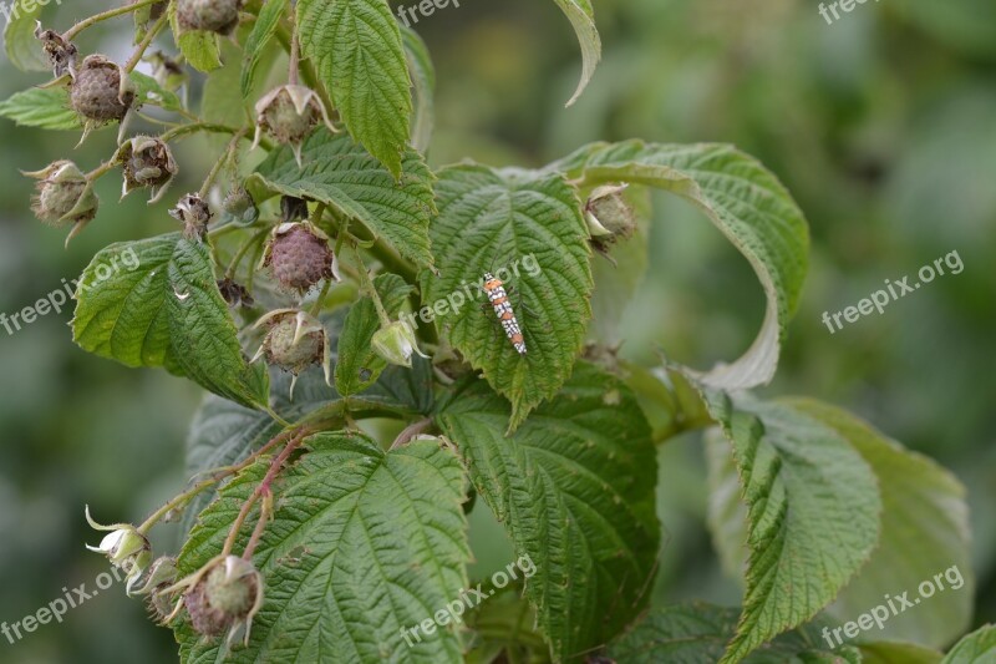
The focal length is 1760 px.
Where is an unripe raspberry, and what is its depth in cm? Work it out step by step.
Pixel: (294, 343)
Opposite edges: (260, 318), (330, 371)
Size in pixels = √((330 - 260)² + (371 - 318)²) = 88 px
Physical size ≈ 1.3 cm
Depth = focal length · physical size / size in pixels = 1760 · 1.3 / 88 = 26.0 cm
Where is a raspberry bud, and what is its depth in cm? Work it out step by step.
Pixel: (224, 597)
Opposite edges: (196, 629), (253, 566)
Size in pixels = √((253 - 196)² + (629 - 566)²) = 85 px
Physical size ≈ 1.2 cm
Depth = focal length · physical size / size in pixels = 1760 · 1.2 / 85 = 24.8 cm
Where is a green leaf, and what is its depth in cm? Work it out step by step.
Pixel: (569, 500)
Opposite edges: (479, 380), (616, 632)
Size in pixels = √((616 - 479)² + (632 - 380)²) = 287 px
Physical size ≈ 4.5 cm
Depth = focal length · physical size / size in pixels = 1760 · 4.5 / 287 = 27.6 cm
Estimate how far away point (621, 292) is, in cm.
32.2
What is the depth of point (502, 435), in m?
0.273
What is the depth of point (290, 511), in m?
0.254
